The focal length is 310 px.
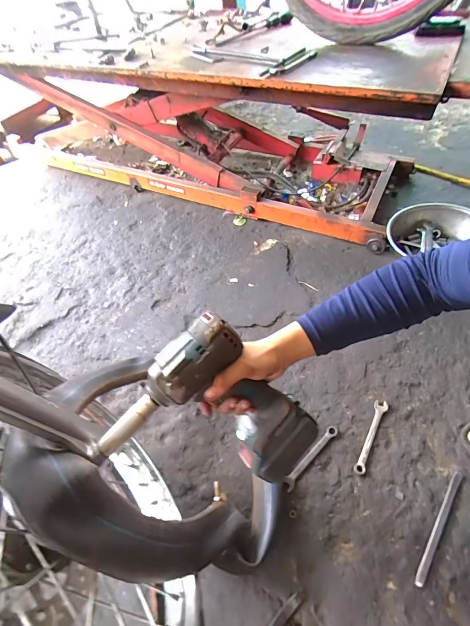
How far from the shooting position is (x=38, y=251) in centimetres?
107.7

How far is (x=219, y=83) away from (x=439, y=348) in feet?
2.608

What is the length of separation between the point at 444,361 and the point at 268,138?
3.271 ft

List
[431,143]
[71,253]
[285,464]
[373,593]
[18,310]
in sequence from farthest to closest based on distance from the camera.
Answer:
[431,143], [71,253], [18,310], [373,593], [285,464]

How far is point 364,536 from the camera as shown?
21.45 inches

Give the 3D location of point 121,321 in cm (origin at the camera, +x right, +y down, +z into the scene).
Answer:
(-31.4, 2.3, 86.7)

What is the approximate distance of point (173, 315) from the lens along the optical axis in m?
0.864

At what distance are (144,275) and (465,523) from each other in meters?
0.931

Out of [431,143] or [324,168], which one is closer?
[324,168]

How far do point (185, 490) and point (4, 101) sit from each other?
174.6 cm

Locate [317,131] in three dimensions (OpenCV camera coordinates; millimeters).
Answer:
(376, -831, 1434)

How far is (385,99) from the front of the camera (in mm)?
592

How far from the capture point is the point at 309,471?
609 mm

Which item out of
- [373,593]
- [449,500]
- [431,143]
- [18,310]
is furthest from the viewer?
[431,143]

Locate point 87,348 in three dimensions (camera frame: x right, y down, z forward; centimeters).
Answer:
(-39.2, 9.4, 83.0)

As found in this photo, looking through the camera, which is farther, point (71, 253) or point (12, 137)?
point (12, 137)

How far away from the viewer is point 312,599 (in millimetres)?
504

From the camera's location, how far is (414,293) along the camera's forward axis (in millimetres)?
392

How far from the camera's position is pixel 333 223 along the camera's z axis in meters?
0.935

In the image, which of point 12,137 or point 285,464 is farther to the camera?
point 12,137

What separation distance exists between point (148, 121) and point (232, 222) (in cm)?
44.7

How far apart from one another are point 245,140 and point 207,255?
22.90 inches

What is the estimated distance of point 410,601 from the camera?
488 millimetres
